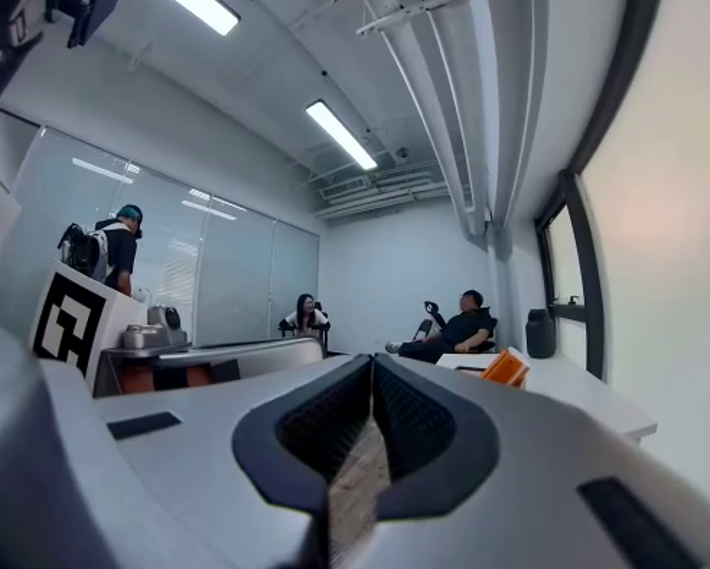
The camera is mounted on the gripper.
Relative to the camera, point (338, 239) sits at a depth of 4.28 m.
The depth of point (332, 233) exceeds that of point (199, 181) by 2.04 m.
Of point (570, 181) and point (476, 205), the one nearer the lens is point (570, 181).
Between point (371, 169) and point (541, 272), the one more in the foreground is point (541, 272).
The distance from point (371, 169) to point (199, 181) is 2.69 m.
Point (476, 205) and point (332, 233) sit about 3.01 m from each other.
The vector from point (541, 272) to point (338, 239) has a length of 3.48 m.
